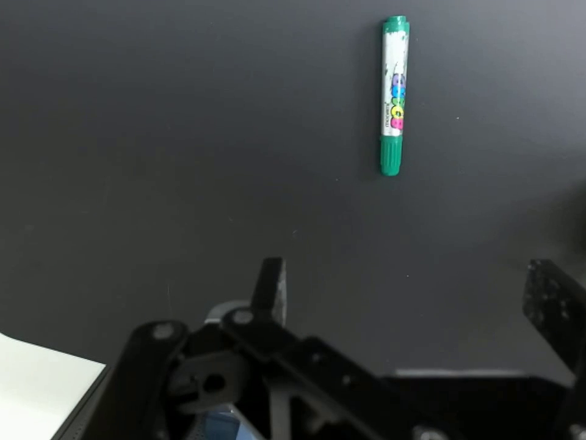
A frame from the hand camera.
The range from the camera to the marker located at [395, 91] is 33 centimetres.
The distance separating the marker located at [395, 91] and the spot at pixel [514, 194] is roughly 14 centimetres.
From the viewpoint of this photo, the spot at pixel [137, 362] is 10 centimetres away.
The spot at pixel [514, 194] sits 37 centimetres from the camera.
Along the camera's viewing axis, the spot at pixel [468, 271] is 40 centimetres out.
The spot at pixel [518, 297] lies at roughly 40 centimetres from the camera.
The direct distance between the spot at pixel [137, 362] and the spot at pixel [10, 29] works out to 37 centimetres.
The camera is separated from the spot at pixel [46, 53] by 37 centimetres.
